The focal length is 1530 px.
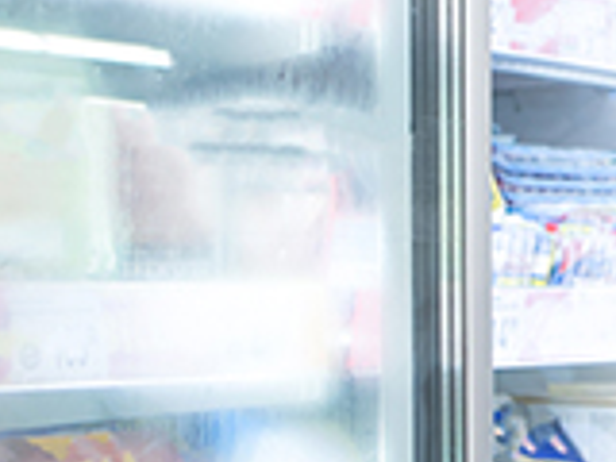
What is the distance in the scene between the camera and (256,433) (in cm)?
154

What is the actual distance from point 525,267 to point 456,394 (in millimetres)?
337

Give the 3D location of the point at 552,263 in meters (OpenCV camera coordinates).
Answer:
(0.28, 0.04, 1.75)

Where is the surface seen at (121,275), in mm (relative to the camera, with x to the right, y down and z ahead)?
(-158, 39, 1452)

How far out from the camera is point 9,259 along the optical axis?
140 centimetres

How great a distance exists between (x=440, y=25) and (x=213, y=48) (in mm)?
219

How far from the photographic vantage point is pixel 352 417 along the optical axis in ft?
4.89

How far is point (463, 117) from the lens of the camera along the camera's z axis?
1.41m

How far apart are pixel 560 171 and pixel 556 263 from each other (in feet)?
0.66

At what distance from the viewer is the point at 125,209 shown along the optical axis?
1.46 m

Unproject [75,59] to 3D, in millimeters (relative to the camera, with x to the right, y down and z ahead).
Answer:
(-199, -154, 1470)

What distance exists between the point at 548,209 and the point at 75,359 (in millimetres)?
665

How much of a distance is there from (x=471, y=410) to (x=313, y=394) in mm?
159

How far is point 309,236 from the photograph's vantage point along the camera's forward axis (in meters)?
1.48

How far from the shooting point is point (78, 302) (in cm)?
135

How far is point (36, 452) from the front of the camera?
1.60 metres

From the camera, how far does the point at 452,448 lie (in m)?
1.43

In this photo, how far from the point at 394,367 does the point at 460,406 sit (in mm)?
78
